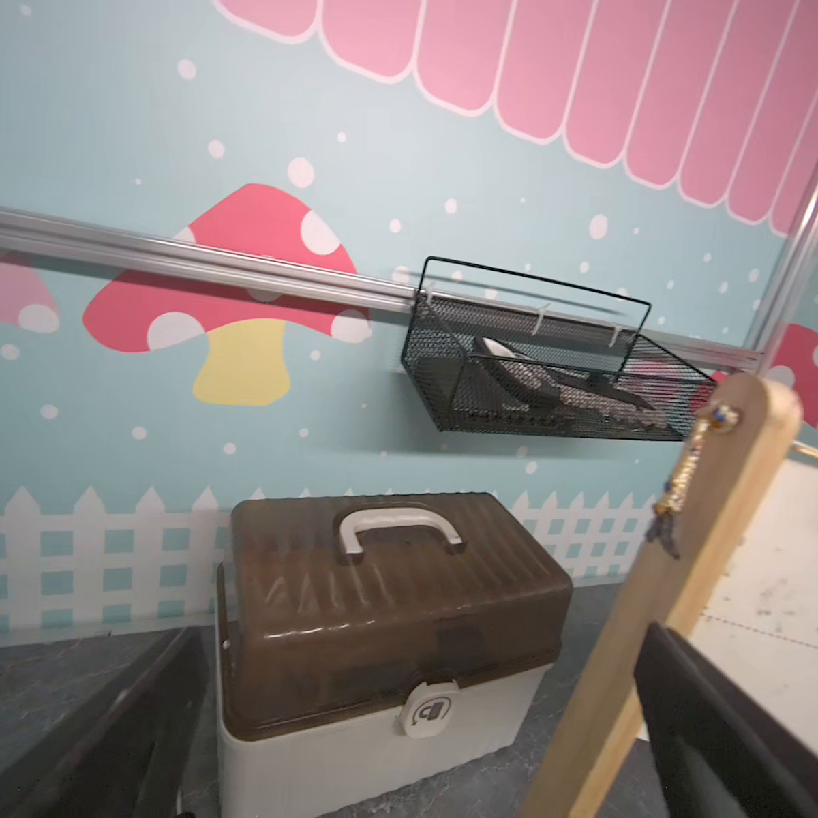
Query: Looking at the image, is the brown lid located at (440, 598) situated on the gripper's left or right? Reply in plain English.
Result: To reach the brown lid located at (440, 598), the hand has to go right.
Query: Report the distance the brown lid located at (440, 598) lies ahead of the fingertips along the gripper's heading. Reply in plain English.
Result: Moving straight along its axis, the tool tip reaches the level of the brown lid located at (440, 598) after 0.22 metres.
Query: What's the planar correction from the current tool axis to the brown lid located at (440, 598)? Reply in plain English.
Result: The in-plane displacement from the gripper axis to the brown lid located at (440, 598) amounts to 0.02 metres to the right and 0.23 metres down.
